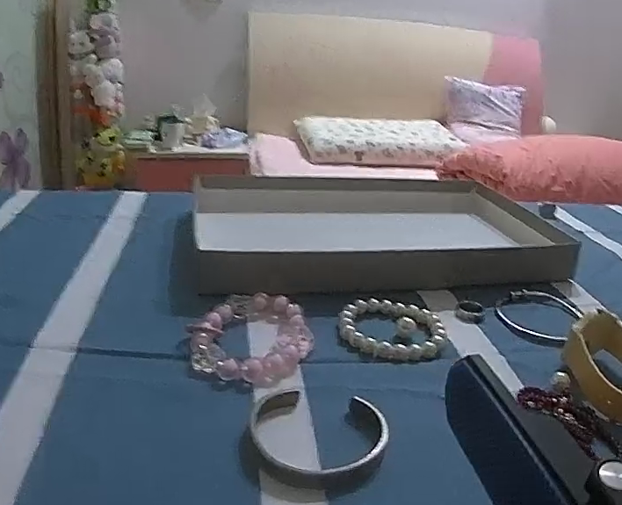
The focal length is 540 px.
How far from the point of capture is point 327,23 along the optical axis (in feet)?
7.34

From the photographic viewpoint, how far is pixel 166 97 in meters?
2.28

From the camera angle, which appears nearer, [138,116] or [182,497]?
[182,497]

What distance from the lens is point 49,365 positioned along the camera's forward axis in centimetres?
27.3

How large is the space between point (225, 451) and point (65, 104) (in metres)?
2.36

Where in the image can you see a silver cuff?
[318,439]

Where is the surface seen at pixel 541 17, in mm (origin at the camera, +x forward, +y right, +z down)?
(2433, 1240, -1173)

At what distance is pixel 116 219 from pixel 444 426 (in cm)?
38.2

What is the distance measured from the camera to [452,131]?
2292mm

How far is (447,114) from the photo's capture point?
2433 millimetres

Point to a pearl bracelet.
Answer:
[393,329]

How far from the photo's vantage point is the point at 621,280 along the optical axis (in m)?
0.45

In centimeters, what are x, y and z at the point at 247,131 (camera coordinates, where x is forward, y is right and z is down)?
(237.6, -28.1, -54.4)

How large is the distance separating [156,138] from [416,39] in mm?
1258

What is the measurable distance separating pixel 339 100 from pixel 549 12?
1.27 m

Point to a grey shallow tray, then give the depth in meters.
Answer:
[379, 262], 0.392 meters

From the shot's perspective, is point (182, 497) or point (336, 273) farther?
point (336, 273)

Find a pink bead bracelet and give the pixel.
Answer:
(252, 351)

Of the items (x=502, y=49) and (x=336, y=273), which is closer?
(x=336, y=273)

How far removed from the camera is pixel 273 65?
2.26 meters

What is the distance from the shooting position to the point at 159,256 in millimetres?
436

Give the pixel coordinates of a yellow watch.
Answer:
(611, 378)
